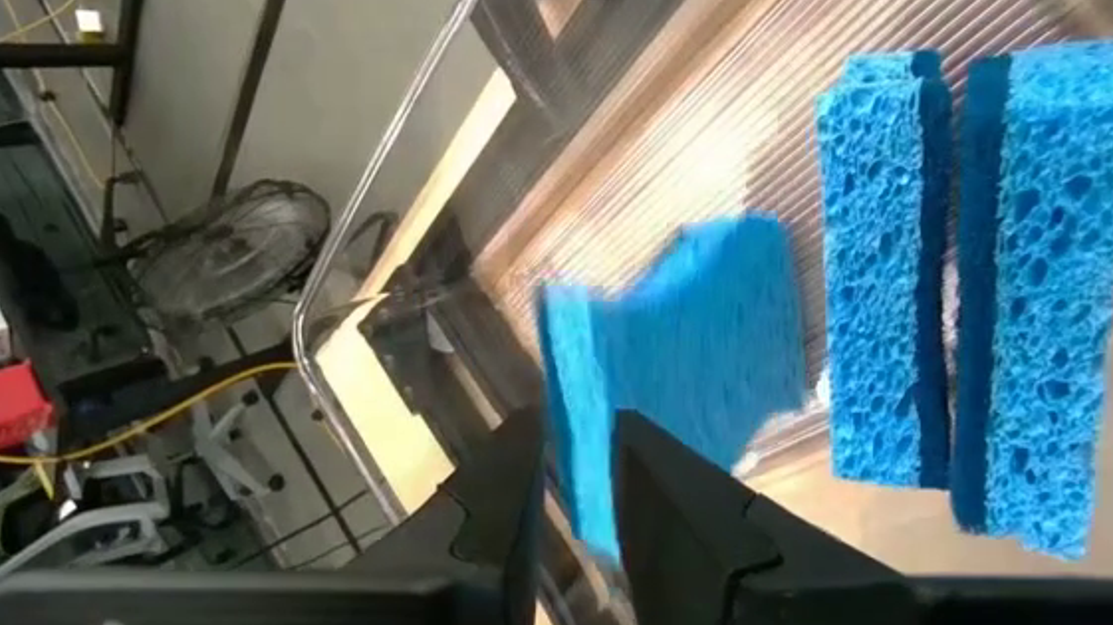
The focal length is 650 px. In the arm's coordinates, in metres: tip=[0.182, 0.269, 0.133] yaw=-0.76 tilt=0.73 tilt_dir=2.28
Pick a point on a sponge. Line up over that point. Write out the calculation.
Sponge: pixel (671, 374)
Spot straight below the gripper: (836, 304)
Gap right in the image ≈ -0.011 m
Gap up in the image ≈ -0.004 m
Image right, in the arm's axes = (cos(yaw), sin(yaw)) = (cos(-0.76), sin(-0.76)) = (0.725, -0.689)
Image up, in the arm's axes = (-sin(yaw), cos(yaw)) = (0.689, 0.725)
Move = gap right × image right + gap up × image up = -0.011 × (0.725, -0.689) + (-0.004) × (0.689, 0.725) = (-0.011, 0.005) m
New position = tip + move = (0.182, 0.269) + (-0.011, 0.005) = (0.171, 0.274) m
Length of the move = √((-0.011)² + 0.005²) = 0.012 m
Lined up before the move (within 0.02 m)? 0.012 < 0.02, so yes
